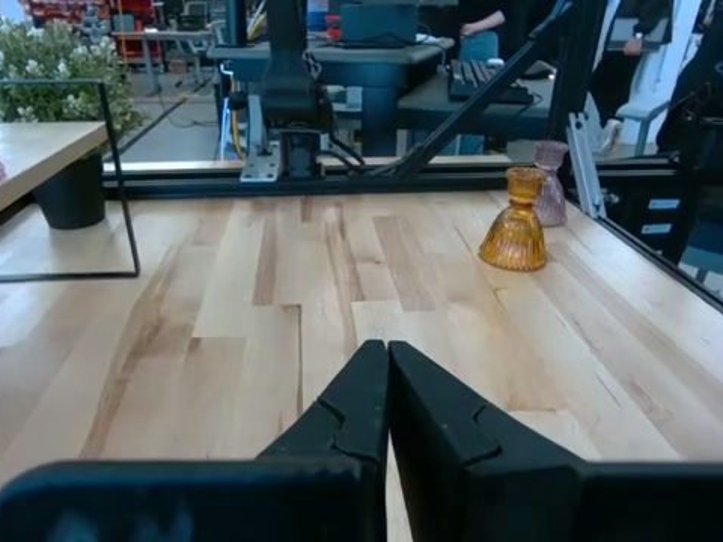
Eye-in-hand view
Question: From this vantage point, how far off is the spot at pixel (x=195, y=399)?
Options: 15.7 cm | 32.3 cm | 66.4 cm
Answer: 32.3 cm

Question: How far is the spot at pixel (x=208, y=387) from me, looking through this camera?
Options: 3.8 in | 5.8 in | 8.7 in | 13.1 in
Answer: 13.1 in

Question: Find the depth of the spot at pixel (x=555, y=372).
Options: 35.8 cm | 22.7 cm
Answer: 35.8 cm

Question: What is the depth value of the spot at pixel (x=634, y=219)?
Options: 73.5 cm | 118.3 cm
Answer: 73.5 cm

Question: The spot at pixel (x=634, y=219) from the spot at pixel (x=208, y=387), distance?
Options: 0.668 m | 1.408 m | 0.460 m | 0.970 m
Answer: 0.668 m

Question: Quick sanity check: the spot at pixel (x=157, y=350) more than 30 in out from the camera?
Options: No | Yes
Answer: No

